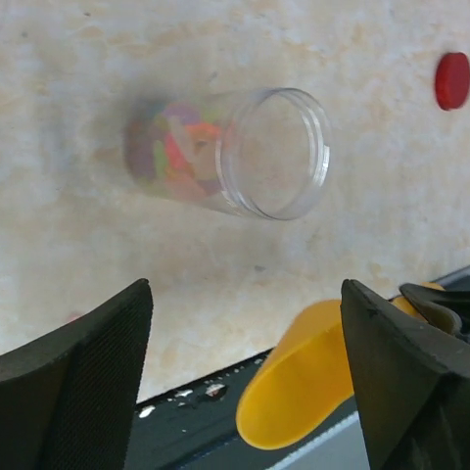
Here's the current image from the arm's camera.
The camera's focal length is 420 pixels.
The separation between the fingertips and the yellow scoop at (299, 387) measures four inches.
